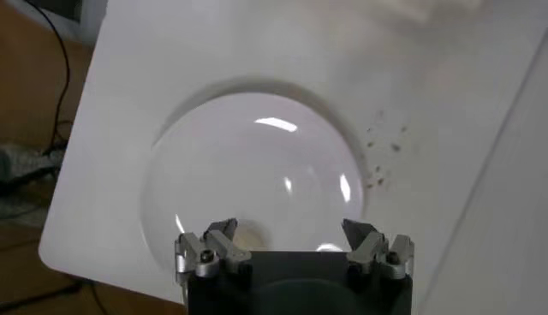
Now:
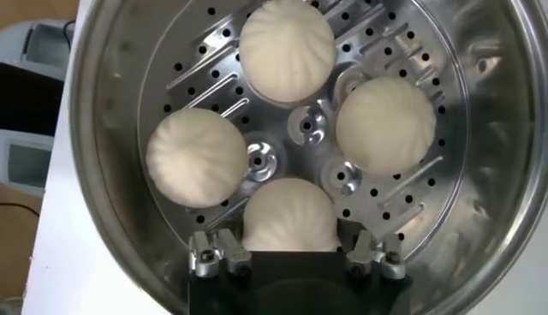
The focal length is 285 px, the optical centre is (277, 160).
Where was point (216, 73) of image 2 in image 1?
out of view
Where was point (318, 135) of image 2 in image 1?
out of view
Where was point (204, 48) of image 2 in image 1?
out of view
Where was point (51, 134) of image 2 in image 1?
out of view
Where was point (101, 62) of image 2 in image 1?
out of view
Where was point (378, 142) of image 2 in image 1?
out of view
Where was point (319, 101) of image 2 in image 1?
out of view
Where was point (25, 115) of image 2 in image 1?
out of view
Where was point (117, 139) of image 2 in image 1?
out of view
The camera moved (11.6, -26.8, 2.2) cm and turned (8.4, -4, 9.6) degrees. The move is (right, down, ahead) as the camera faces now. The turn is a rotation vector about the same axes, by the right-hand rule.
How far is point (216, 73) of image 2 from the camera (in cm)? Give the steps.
Same point in image 1: out of view, so can't triangulate
Depth ≈ 23.7 cm
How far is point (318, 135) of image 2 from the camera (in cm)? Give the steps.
Same point in image 1: out of view, so can't triangulate
Depth ≈ 23.9 cm
